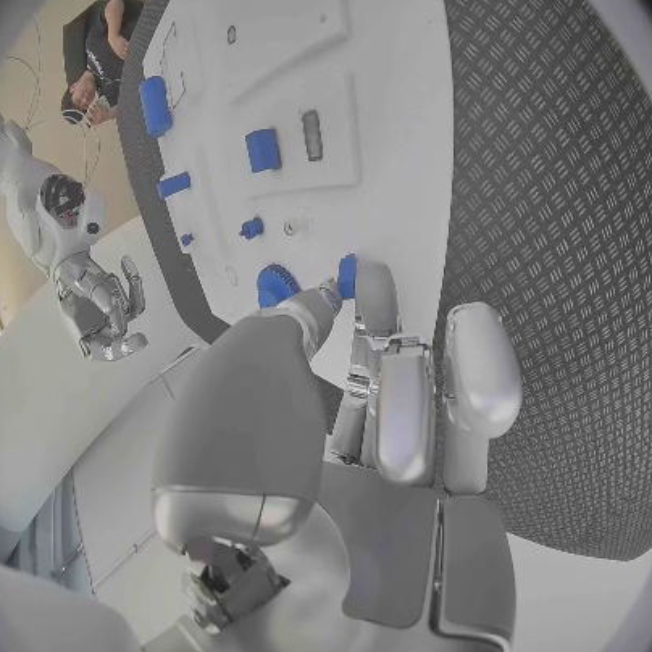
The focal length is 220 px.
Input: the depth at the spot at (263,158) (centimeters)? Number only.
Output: 11.5
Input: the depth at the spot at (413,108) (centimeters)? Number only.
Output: 7.6
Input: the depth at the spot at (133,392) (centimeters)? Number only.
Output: 113.8
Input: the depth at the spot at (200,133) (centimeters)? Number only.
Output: 16.3
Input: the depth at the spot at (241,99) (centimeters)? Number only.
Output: 12.0
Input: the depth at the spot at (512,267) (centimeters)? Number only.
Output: 8.3
